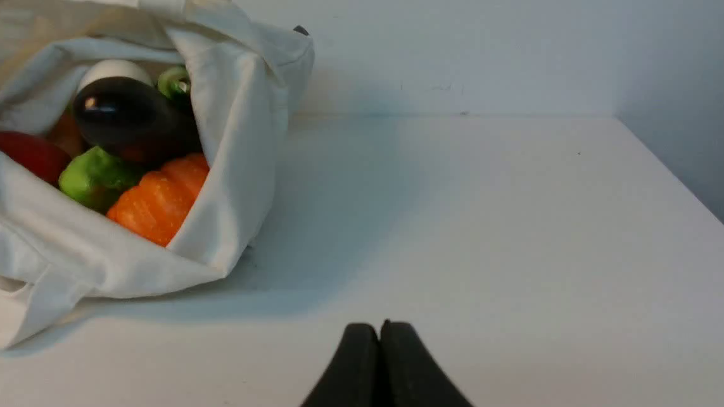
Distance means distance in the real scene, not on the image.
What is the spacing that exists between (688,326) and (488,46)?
33.6 centimetres

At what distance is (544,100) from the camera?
0.610m

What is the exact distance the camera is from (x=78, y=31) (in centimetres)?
34.6

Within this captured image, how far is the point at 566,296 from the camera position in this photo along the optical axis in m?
0.354

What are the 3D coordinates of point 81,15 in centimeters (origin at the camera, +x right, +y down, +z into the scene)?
(-16.1, -10.8, 32.9)

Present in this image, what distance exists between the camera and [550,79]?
59.6cm

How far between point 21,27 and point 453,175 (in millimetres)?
329

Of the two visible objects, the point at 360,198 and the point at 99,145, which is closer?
the point at 99,145

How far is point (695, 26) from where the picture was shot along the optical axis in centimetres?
56.8

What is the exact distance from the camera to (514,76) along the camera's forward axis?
59.4 centimetres

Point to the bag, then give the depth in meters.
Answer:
[241, 169], 0.318 meters

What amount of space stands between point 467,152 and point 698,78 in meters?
0.270

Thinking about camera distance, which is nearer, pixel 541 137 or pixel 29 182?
pixel 29 182

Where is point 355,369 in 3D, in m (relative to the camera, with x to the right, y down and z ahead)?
(-0.001, 0.028, 0.096)

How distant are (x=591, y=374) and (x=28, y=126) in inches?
14.57

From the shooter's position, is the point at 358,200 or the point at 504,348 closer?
the point at 504,348

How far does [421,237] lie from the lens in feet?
1.332

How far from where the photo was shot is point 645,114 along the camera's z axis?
0.620 metres
